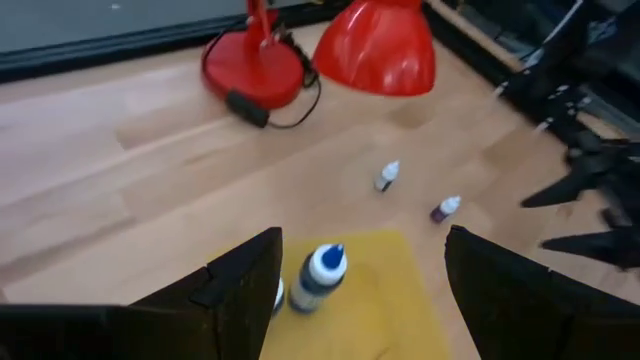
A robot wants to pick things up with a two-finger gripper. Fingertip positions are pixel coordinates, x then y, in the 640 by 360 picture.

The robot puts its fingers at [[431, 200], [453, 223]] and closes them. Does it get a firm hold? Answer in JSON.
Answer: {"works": true}

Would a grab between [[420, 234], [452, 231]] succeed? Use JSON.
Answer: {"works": false, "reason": "misses"}

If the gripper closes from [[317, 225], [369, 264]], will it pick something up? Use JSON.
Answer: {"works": false, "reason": "misses"}

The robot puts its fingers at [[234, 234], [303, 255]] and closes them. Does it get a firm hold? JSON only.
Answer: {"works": false, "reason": "finger_hits_object"}

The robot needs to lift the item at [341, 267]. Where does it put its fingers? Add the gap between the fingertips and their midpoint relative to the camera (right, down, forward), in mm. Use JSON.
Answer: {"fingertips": [[294, 250], [347, 295]], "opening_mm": 55, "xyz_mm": [-2, 71, 258]}

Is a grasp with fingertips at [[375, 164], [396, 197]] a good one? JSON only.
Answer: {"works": true}

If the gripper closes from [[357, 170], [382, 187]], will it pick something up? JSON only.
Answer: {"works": false, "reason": "slips"}

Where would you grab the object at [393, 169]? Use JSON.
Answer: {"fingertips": [[372, 172], [396, 189]]}

